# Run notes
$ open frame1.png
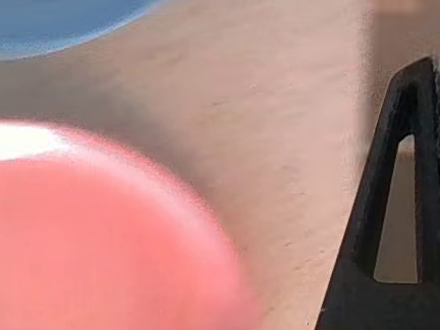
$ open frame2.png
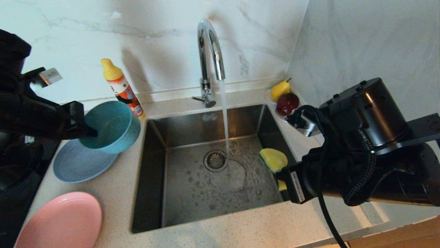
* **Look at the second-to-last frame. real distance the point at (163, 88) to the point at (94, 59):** 3.0 centimeters
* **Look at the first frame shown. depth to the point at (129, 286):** 32.7 centimeters
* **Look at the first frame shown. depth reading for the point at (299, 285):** 33.7 centimeters
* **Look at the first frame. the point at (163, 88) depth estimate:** 30.2 centimeters
